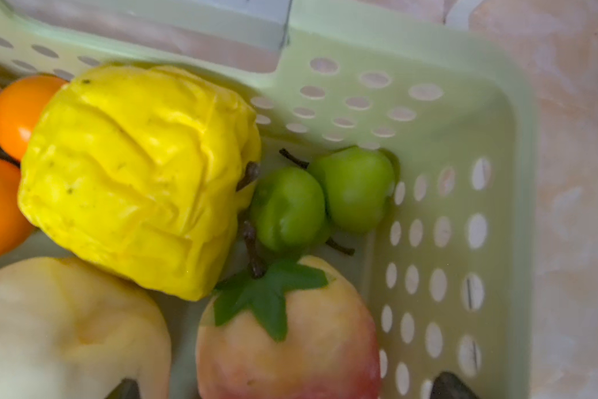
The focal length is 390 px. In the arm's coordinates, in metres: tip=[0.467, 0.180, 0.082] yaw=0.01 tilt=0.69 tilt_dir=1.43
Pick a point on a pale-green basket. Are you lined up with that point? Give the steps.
Pale-green basket: at (407, 33)
Going straight down, the gripper lands at: (275, 379)
Gap right in the picture ≈ 0.030 m
Gap up in the picture ≈ 0.082 m
Picture right, in the arm's axes = (cos(yaw), sin(yaw)) = (cos(0.01), sin(0.01)) = (1.000, 0.010)
Picture up, in the arm's axes = (-sin(yaw), cos(yaw)) = (-0.010, 1.000)
Move = gap right * picture right + gap up * picture up = 0.030 * (1.000, 0.010) + 0.082 * (-0.010, 1.000) = (0.029, 0.082) m
New position = tip + move = (0.467, 0.180) + (0.029, 0.082) = (0.496, 0.262) m
Length of the move = sqrt(0.029^2 + 0.082^2) = 0.087 m
Lined up (within 0.02 m)? 0.087 >= 0.02, so no
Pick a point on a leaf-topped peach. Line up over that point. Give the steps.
Leaf-topped peach: at (288, 350)
Going straight down, the gripper lands at: (275, 379)
Gap right in the picture ≈ 0.003 m
Gap up in the picture ≈ 0.007 m
Picture right, in the arm's axes = (cos(yaw), sin(yaw)) = (cos(0.01), sin(0.01)) = (1.000, 0.010)
Picture up, in the arm's axes = (-sin(yaw), cos(yaw)) = (-0.010, 1.000)
Move = gap right * picture right + gap up * picture up = 0.003 * (1.000, 0.010) + 0.007 * (-0.010, 1.000) = (0.003, 0.007) m
New position = tip + move = (0.467, 0.180) + (0.003, 0.007) = (0.470, 0.187) m
Length of the move = sqrt(0.003^2 + 0.007^2) = 0.008 m
Lined up before the move (within 0.02 m)? 0.008 < 0.02, so yes
